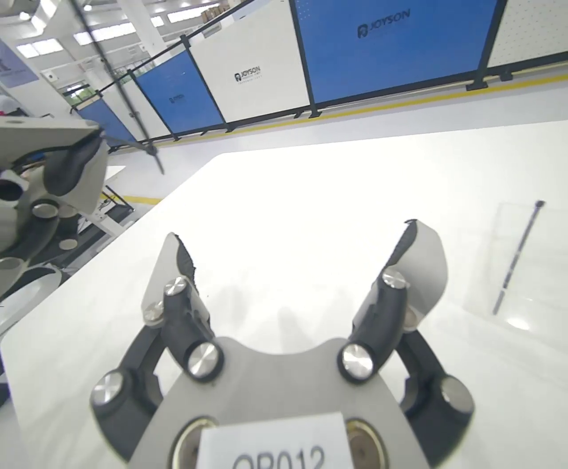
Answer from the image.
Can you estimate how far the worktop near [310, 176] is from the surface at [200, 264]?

241 mm

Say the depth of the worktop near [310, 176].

371 mm

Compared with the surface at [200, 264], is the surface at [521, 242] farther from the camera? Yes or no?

no

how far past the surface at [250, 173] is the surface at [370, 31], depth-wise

1193 mm

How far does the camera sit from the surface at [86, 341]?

262 mm

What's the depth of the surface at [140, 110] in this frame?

3271 mm

